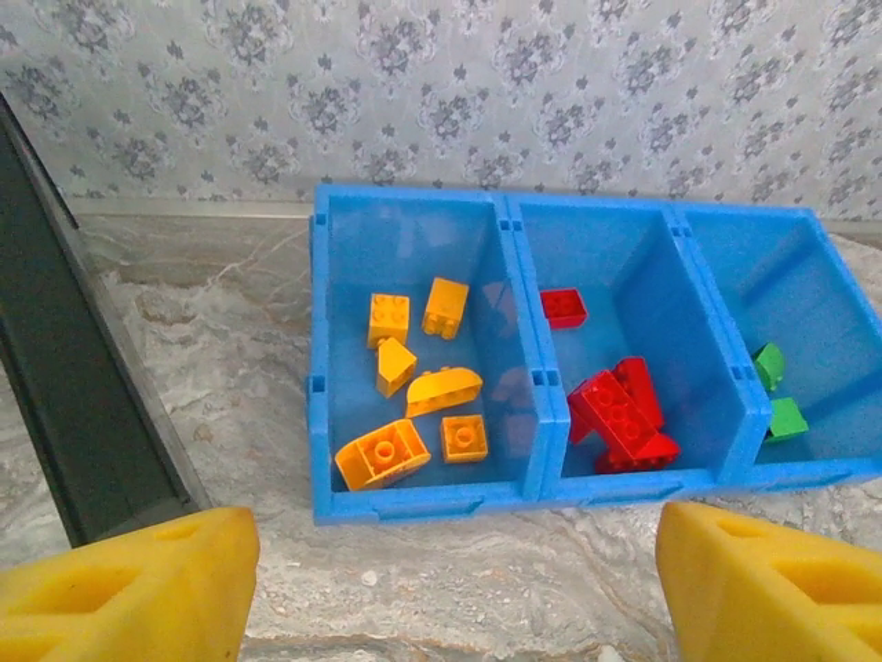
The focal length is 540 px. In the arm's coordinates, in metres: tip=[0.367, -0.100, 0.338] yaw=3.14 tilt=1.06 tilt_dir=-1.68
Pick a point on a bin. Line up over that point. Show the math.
Bin: pixel (427, 499)
Where the gripper would land: (367, 657)
Offset right in the image ~ 0.030 m
Offset up in the image ~ 0.089 m
Image right, in the arm's axes = (cos(yaw), sin(yaw)) = (cos(3.14), sin(3.14)) = (-1.000, 0.002)
Image up, in the arm's axes = (-sin(yaw), cos(yaw)) = (-0.002, -1.000)
Move = offset right * image right + offset up * image up = 0.030 * (-1.000, 0.002) + 0.089 * (-0.002, -1.000) = (-0.030, -0.089) m
New position = tip + move = (0.367, -0.100) + (-0.030, -0.089) = (0.337, -0.189) m
Length of the move = sqrt((-0.030)**2 + (-0.089)**2) = 0.094 m
Already lined up (within 0.02 m)? 0.094 >= 0.02, so no
